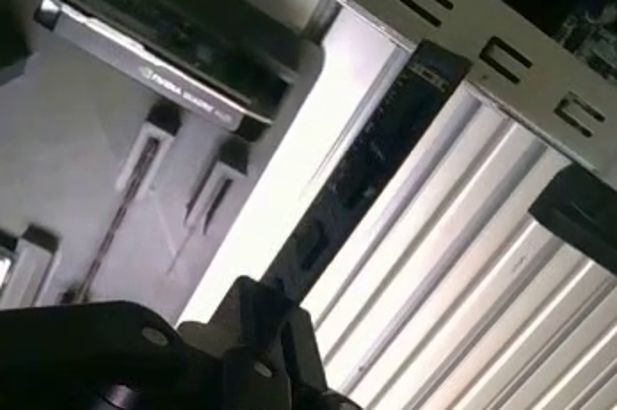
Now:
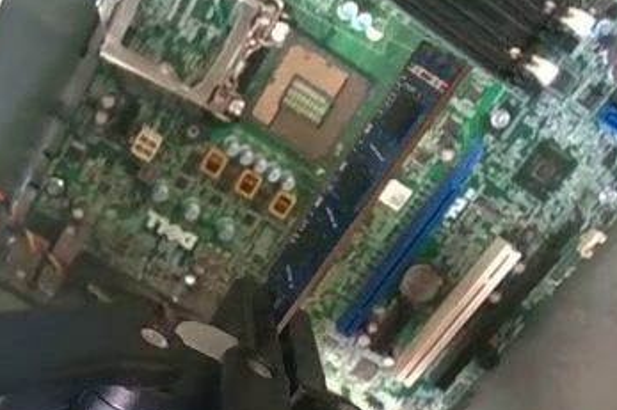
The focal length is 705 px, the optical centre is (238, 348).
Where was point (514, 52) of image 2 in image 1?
out of view
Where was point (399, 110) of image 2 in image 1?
moved
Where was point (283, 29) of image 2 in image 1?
out of view
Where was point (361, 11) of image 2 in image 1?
out of view
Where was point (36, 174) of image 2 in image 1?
out of view
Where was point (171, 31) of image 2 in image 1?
out of view
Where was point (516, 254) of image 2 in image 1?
out of view
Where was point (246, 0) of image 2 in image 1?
out of view
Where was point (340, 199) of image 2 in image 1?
moved
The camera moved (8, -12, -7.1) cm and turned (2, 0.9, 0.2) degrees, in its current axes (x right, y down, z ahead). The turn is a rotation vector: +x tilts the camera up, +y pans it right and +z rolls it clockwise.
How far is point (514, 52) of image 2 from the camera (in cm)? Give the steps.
Same point in image 1: out of view, so can't triangulate
Depth ≈ 29.3 cm
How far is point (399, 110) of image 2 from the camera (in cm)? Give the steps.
Same point in image 1: it moved, so can't triangulate
Depth ≈ 13.9 cm
